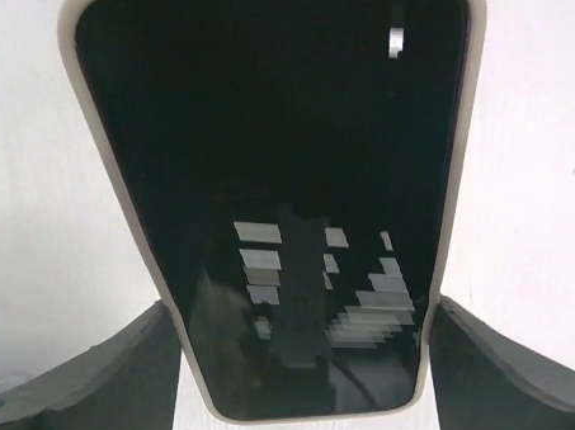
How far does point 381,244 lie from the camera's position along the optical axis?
0.402ft

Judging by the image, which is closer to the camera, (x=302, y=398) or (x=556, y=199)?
(x=302, y=398)

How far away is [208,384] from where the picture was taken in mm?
156

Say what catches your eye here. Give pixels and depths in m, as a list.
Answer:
- phone (273,168): 0.109 m

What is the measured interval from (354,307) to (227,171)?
55 millimetres

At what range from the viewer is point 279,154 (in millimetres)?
106

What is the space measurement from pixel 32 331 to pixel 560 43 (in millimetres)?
306

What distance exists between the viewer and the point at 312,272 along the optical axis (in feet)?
0.420

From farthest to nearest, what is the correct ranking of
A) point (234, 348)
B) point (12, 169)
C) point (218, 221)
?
point (12, 169), point (234, 348), point (218, 221)

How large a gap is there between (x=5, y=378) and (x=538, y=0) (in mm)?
333

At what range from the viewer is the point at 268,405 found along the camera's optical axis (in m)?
0.164

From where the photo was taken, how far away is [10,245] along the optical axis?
0.819 ft

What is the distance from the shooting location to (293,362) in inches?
5.96

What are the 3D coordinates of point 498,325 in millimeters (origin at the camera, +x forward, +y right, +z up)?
(275, 121, -64)

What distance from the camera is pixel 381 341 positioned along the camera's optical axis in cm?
14.6

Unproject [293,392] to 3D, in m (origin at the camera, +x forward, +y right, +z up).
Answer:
(0.160, 0.002, -0.059)

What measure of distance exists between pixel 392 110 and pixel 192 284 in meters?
0.067
